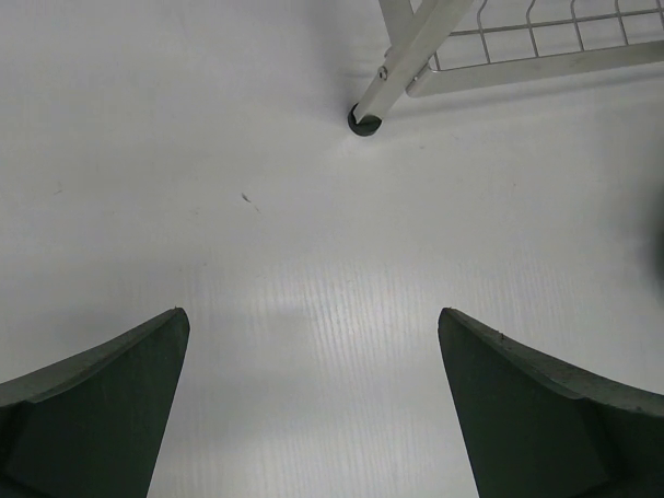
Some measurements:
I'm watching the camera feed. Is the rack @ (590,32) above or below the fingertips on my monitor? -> above
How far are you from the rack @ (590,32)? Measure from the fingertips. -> 37.3 cm
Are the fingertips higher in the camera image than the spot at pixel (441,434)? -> yes
